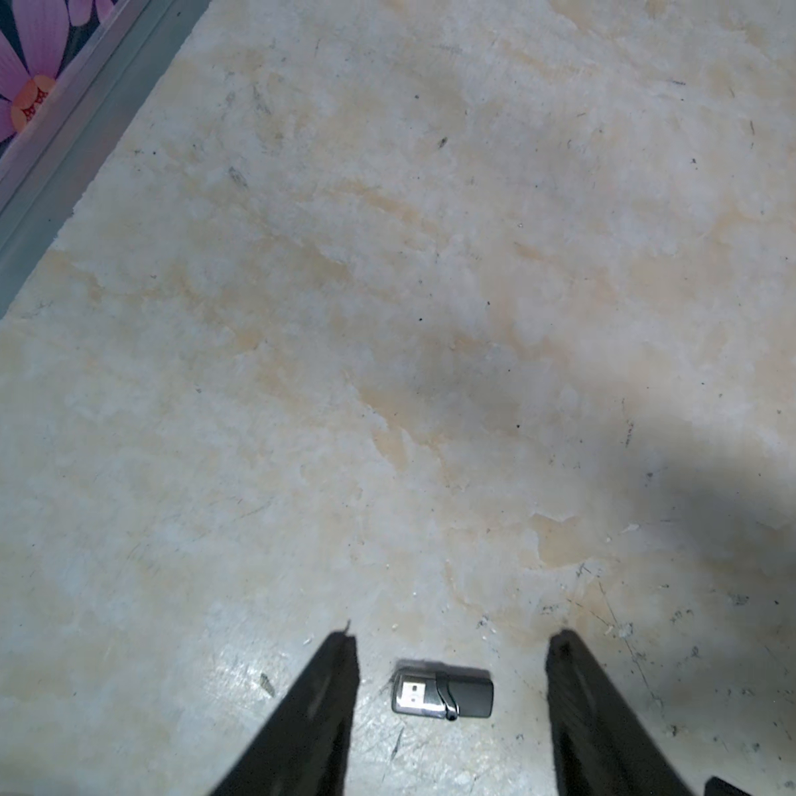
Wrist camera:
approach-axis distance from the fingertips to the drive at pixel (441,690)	8.2 centimeters
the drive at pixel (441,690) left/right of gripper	left
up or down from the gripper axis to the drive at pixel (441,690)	down
